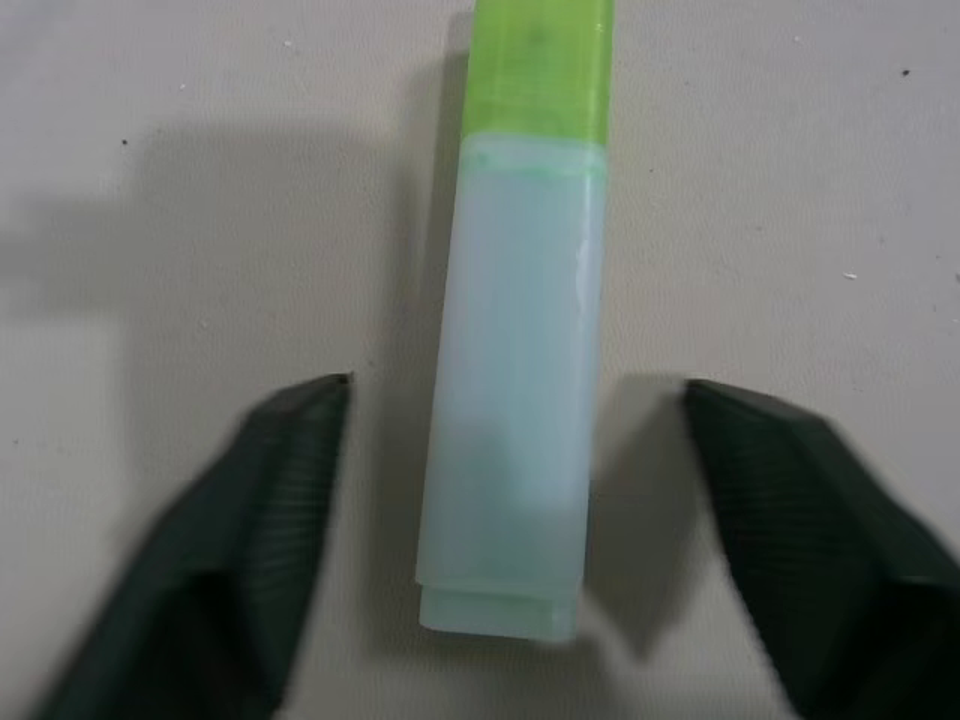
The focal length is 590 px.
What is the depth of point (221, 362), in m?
0.10
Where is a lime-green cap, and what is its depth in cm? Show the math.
Location: (537, 75)
Edges: (470, 66), (610, 72)
Apparent size = √((610 - 470)² + (72 - 66)²) = 140 px
Actual size ≈ 2.3 cm
Distance from the camera = focal length · actual size / apparent size = 590 · 2.3 / 140 = 9.7 cm
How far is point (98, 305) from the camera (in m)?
0.10
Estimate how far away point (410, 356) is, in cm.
10.3
